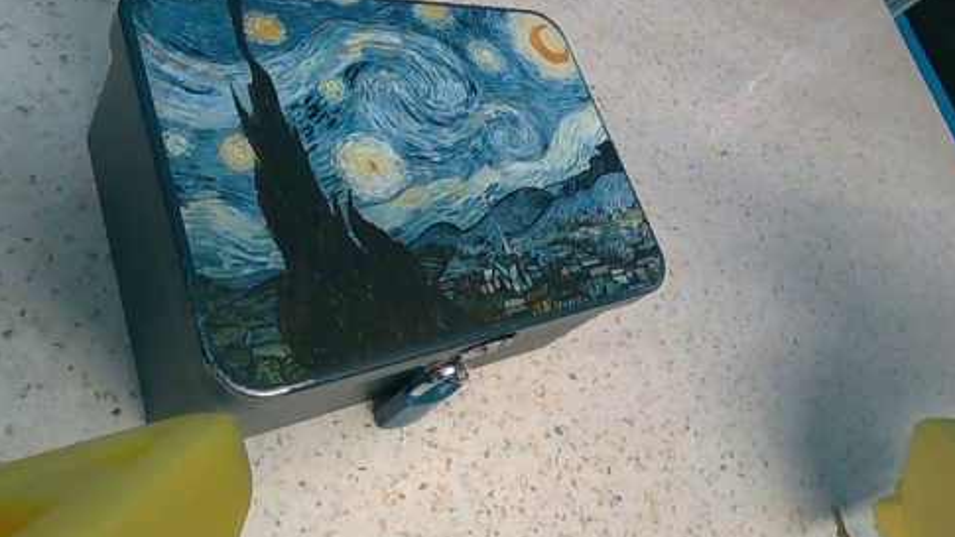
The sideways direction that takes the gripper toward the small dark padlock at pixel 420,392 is left.
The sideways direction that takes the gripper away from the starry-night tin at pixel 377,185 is right.
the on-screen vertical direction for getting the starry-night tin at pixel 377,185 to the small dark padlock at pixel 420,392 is down
